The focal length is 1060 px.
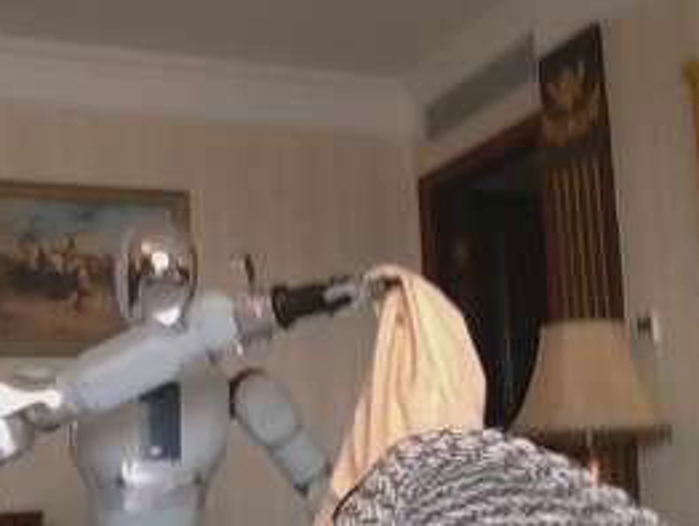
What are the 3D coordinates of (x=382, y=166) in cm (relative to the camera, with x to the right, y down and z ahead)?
(13.0, -38.0, 428.3)

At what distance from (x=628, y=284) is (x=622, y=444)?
49.5 centimetres

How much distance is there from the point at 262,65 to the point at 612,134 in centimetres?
147.7

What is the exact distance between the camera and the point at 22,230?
360.8 centimetres

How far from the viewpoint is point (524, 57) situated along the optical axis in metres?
3.651

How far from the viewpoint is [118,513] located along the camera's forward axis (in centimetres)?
184.6

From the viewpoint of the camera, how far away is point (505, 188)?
4.080 metres

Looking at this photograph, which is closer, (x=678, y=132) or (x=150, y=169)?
(x=678, y=132)

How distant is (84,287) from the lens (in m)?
3.662

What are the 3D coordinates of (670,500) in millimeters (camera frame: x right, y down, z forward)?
(886, 659, 2912)

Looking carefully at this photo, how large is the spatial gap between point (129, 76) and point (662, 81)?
1910mm

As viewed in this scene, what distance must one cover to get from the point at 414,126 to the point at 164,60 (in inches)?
41.17

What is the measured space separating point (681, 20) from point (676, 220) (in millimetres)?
549

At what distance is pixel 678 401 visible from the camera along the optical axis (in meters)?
2.900

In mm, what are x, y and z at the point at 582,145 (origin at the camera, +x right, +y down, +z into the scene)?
(716, -357, 3315)

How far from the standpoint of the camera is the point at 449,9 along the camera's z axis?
3.732 meters

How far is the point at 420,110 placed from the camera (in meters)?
4.304

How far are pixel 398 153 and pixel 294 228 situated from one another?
57.7cm

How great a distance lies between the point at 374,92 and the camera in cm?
433.0
